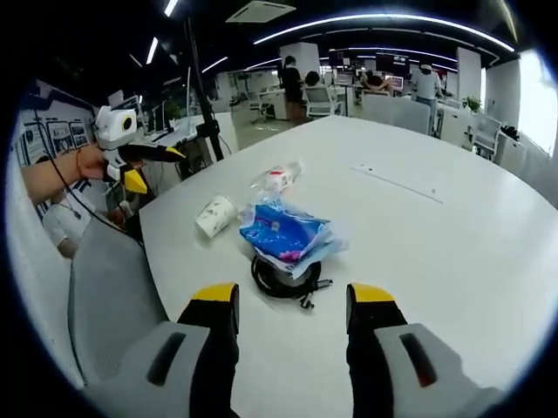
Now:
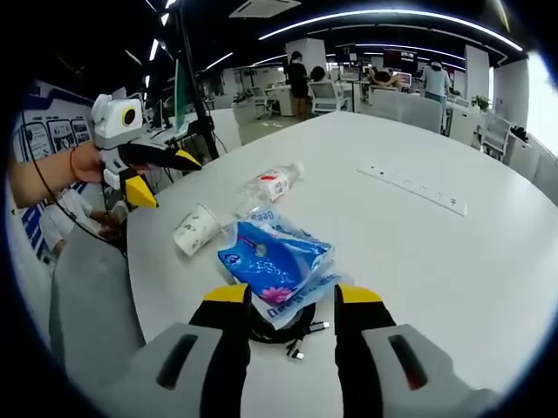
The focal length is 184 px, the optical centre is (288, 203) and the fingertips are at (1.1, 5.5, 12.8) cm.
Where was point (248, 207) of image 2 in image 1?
[260, 197]
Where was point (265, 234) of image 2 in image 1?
[279, 213]
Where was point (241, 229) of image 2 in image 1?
[258, 210]
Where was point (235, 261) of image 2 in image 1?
[255, 235]
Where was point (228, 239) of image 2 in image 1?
[245, 222]
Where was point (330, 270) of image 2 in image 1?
[330, 236]
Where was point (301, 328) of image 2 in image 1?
[310, 283]
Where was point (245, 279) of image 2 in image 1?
[265, 248]
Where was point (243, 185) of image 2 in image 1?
[254, 179]
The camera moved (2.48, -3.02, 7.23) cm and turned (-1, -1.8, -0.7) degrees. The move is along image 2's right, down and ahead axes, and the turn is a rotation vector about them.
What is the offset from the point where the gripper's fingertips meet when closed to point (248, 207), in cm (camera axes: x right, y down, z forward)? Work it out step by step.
Same point in image 1: (260, 197)
Lens distortion: small
Without the rotation = (260, 197) rotated by (1, 1.8, 0.7) degrees = (266, 194)
Shift in x = 266 - 248 = 18 px
Pixels from centre = 266 - 288 = -22 px
Depth = (focal length * move right - pixels from centre * move ahead) / shift = (184 * 2.48 - (-22) * 7.23) / 18 = (456.32 - (-159.06)) / 18 = 615.38 / 18 = 34.2 cm
Right of the camera = (x - centre x) * depth / focal length = (248 - 288) * 34.2 / 184 = -7.4 cm
Down from the camera = (y - centre y) * depth / focal length = (207 - 203) * 34.2 / 184 = 0.7 cm
Offset = (right, down, depth) - fingertips = (-7.4, 0.7, 34.2) - (1.1, 5.5, 12.8) = (-8.5, -4.8, 21.4) cm
Between the fingers? no
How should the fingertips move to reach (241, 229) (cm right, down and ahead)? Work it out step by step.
Same point in image 1: (258, 210)
Lens distortion: too large to triangulate
Estimated depth: about 25.1 cm
Right of the camera: about -6.6 cm
Down from the camera: about 3.7 cm
Offset = (right, down, depth) - fingertips = (-6.6, 3.7, 25.1) - (1.1, 5.5, 12.8) = (-7.7, -1.8, 12.3) cm
Between the fingers? no
